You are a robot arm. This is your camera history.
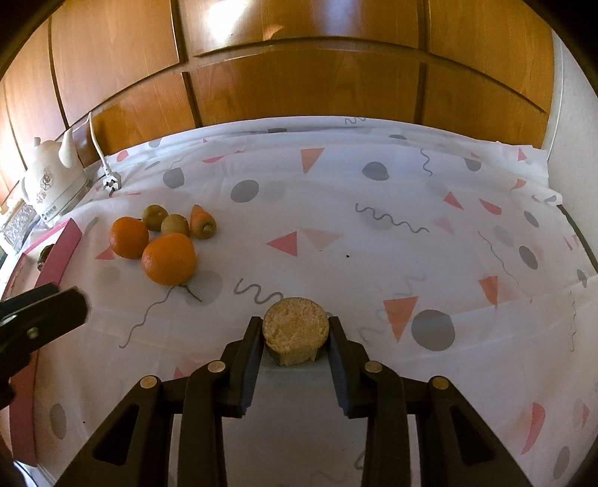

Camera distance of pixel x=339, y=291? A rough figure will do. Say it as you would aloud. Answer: One hundred forty-two millimetres
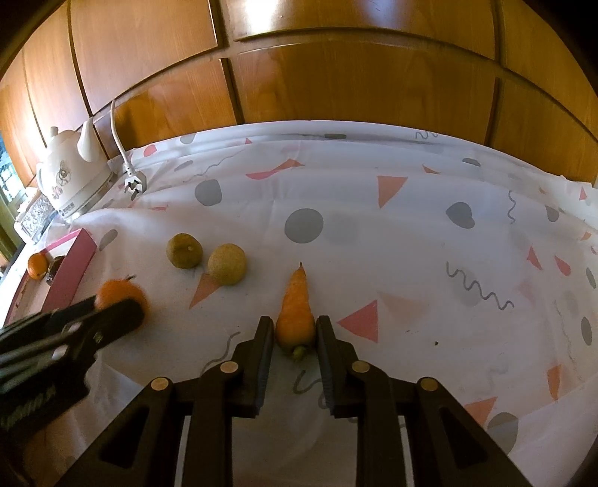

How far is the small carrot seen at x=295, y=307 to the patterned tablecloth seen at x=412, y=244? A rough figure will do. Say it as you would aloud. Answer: Ninety-six millimetres
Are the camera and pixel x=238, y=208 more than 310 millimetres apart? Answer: Nope
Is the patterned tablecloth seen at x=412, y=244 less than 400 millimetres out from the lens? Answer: Yep
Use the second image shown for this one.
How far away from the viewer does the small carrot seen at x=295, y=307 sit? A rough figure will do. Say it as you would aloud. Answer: One hundred twenty millimetres
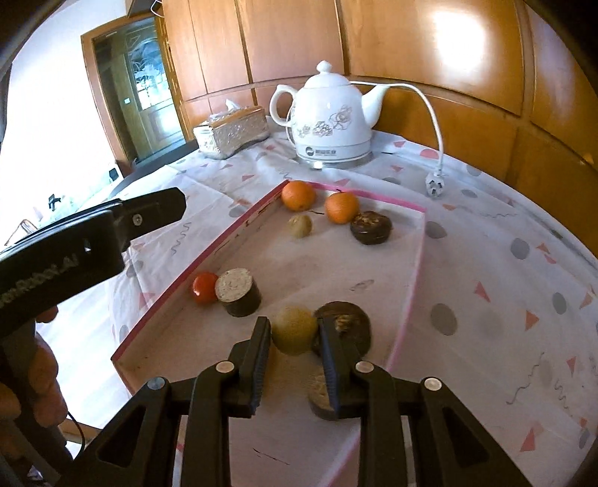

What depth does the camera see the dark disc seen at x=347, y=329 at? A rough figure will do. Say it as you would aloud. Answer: One hundred forty-four millimetres
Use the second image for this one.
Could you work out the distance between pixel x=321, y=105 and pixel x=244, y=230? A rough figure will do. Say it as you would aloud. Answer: Two hundred seventeen millimetres
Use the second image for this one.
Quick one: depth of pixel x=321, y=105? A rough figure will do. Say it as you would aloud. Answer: Two hundred sixty-one millimetres
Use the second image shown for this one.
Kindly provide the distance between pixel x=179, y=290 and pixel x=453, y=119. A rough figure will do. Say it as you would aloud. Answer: Three hundred seventy-eight millimetres
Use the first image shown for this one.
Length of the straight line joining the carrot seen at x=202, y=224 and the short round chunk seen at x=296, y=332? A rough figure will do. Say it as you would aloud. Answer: One hundred twenty millimetres
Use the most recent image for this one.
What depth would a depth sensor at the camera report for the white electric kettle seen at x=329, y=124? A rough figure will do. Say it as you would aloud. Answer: Three hundred twenty millimetres
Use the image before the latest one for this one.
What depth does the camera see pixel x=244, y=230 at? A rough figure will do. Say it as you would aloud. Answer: One hundred eighty millimetres
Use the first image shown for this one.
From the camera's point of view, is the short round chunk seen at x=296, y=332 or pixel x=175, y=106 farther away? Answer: Pixel x=175, y=106
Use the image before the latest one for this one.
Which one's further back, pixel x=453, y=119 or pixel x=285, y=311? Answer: Pixel x=453, y=119
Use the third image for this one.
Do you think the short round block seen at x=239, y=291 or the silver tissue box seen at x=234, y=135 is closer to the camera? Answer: The short round block
